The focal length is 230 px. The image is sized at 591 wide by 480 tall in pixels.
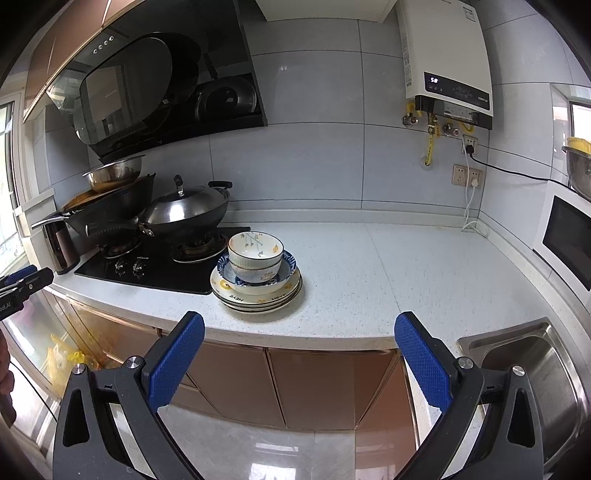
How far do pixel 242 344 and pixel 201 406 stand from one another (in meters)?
0.633

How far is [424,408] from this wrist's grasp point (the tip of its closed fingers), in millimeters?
305

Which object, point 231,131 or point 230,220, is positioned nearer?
point 231,131

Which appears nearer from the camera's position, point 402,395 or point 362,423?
point 402,395

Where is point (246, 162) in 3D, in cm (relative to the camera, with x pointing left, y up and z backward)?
(18.6, 32.2, -79.3)

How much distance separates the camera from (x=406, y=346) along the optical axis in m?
0.090

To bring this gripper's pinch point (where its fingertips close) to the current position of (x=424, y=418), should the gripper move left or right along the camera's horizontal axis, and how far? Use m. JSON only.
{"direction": "right", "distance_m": 0.194}

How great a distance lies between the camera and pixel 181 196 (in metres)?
0.581

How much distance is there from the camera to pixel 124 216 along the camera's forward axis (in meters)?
0.592

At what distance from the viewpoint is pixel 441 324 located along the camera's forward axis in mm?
380

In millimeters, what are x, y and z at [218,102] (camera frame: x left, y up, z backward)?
(267, 498, -626)

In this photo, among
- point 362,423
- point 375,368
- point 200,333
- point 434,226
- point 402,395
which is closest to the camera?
point 200,333

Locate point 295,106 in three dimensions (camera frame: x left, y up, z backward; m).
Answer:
(0.002, 0.494, -0.678)

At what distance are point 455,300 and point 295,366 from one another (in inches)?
16.13

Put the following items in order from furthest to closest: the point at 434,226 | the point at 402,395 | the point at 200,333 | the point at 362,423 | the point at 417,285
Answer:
the point at 434,226 > the point at 362,423 > the point at 417,285 > the point at 402,395 > the point at 200,333

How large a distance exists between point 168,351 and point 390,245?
704mm

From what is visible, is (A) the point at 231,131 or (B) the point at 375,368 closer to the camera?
(B) the point at 375,368

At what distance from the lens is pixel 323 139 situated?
732 mm

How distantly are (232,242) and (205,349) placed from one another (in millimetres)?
267

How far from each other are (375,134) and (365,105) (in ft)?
0.372

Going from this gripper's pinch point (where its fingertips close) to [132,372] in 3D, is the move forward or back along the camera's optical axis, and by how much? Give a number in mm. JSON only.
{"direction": "back", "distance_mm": 74}

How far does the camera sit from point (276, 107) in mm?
686

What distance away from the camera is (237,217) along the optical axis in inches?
34.91

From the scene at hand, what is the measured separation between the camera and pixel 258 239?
0.506 meters

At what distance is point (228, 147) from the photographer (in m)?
0.769

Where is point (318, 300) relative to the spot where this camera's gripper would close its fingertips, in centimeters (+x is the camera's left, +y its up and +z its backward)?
(-4.6, -7.6, -35.1)

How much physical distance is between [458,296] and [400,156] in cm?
53.7
